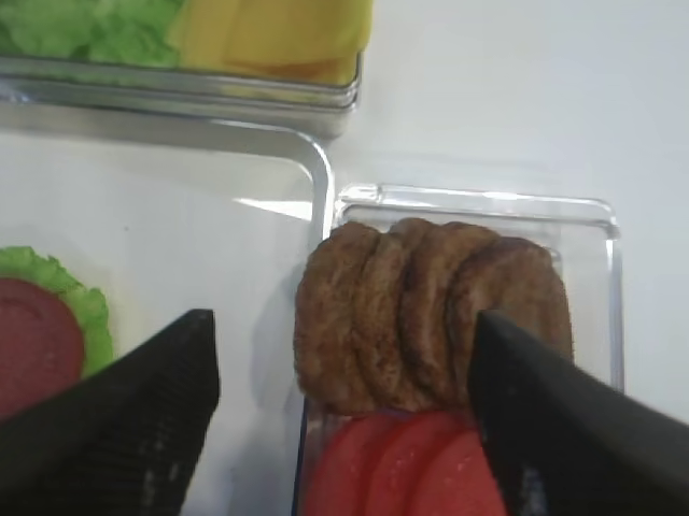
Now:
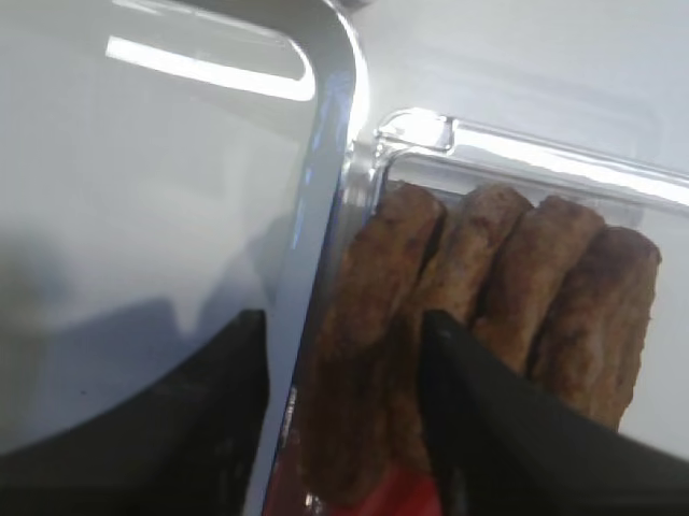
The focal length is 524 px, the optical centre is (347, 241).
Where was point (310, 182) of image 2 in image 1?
[315, 241]
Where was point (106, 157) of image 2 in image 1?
[197, 243]
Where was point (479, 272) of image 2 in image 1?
[397, 263]
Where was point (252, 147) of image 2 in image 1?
[279, 226]
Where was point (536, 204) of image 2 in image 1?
[441, 225]
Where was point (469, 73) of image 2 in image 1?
[410, 163]
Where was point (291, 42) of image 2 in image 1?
[296, 164]
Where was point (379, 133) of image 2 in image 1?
[338, 197]
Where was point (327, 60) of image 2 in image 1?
[316, 169]
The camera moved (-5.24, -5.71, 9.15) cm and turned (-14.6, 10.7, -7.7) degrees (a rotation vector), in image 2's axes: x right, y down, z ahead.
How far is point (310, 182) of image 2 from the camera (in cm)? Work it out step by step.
Same point in image 1: (315, 241)
Lens distortion: small
With the camera's turn undone = (315, 241) rotated by (14.6, -10.7, 7.7) degrees = (221, 91)
Shift in y = 91 - 182 = -91 px
Pixels from centre = 91 - 241 = -150 px
Depth = (focal length * move down - pixels from centre * move ahead) / shift = (524 * (-5.71) - (-150) * 9.15) / (-91) = (-2992.04 - (-1372.5)) / (-91) = -1619.54 / (-91) = 17.8 cm
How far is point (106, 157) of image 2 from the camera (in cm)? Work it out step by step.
Same point in image 1: (197, 243)
Lens distortion: small
With the camera's turn undone = (197, 243) rotated by (14.6, -10.7, 7.7) degrees = (86, 71)
Shift in y = 71 - 157 = -86 px
Pixels from centre = 71 - 241 = -170 px
Depth = (focal length * move down - pixels from centre * move ahead) / shift = (524 * (-5.71) - (-170) * 9.15) / (-86) = (-2992.04 - (-1555.5)) / (-86) = -1436.54 / (-86) = 16.7 cm
